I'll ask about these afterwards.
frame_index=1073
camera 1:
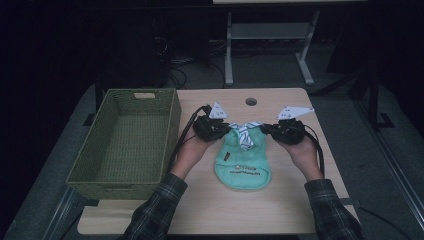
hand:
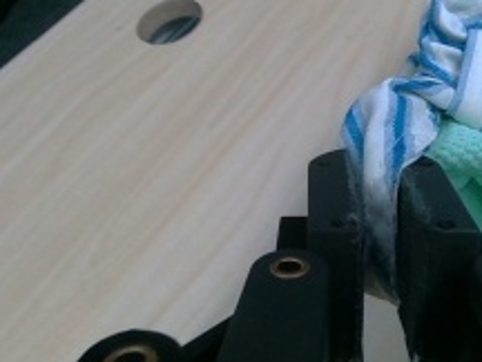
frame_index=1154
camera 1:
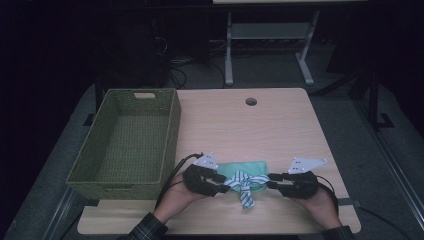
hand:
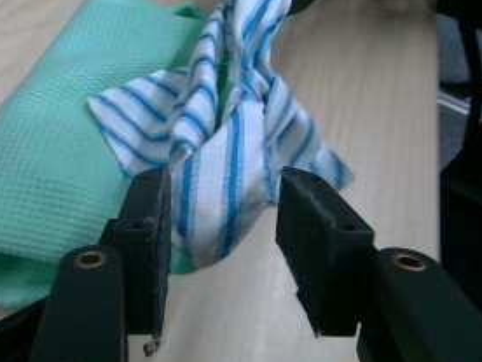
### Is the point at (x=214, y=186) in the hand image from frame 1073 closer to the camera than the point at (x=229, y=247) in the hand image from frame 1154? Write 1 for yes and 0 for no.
0

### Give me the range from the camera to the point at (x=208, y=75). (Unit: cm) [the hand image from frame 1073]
32.0 cm

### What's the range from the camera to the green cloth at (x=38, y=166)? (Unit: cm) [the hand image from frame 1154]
12.9 cm

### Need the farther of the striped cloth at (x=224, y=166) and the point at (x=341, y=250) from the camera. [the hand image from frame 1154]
the striped cloth at (x=224, y=166)

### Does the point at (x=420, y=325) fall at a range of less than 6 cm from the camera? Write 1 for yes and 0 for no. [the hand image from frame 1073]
0

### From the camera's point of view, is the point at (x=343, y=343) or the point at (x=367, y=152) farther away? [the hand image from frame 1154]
the point at (x=367, y=152)

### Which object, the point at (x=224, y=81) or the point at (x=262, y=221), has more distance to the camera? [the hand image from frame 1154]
the point at (x=262, y=221)

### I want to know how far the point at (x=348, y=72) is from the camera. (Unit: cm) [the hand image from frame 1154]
25.3 cm

